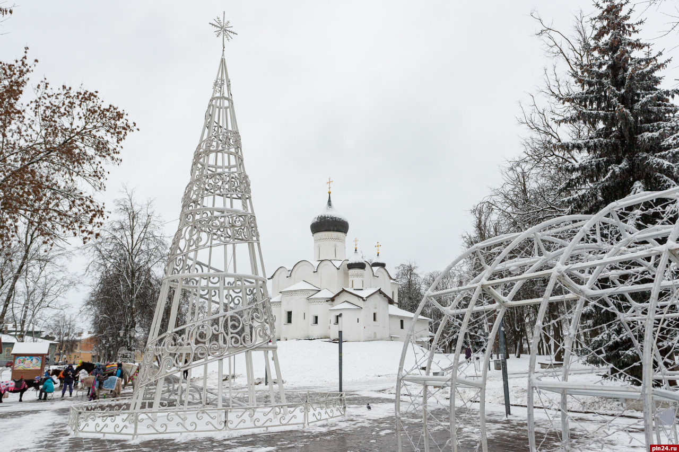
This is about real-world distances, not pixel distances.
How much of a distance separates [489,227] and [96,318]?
24.7 metres

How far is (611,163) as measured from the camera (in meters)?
12.5

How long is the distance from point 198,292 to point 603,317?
10.1m

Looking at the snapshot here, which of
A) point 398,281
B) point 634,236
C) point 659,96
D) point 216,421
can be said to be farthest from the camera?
point 398,281

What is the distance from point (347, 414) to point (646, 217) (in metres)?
8.88

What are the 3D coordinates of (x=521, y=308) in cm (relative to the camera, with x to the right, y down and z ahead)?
(1072, 488, 2750)

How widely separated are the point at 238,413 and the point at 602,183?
1060 centimetres

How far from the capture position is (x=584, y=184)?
43.0 feet

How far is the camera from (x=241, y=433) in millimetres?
8156

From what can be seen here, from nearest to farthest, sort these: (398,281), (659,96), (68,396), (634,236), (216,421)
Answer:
(634,236), (216,421), (659,96), (68,396), (398,281)

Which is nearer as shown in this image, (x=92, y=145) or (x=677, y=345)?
(x=677, y=345)

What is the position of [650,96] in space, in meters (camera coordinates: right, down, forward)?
(7.98, -3.32, 11.95)

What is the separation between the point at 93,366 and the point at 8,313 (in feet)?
67.6

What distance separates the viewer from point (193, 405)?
425 inches

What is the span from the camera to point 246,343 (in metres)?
8.52

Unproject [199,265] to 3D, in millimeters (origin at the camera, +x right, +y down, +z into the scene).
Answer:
(-2974, 846, 9914)

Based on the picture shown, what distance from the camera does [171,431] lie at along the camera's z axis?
25.9ft

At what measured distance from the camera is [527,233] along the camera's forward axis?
18.1ft

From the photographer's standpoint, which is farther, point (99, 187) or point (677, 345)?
point (99, 187)

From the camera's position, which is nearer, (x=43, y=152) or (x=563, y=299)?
(x=563, y=299)

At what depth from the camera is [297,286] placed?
43750mm

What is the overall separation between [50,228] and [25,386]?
38.7ft

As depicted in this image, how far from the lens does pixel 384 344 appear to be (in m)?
38.7
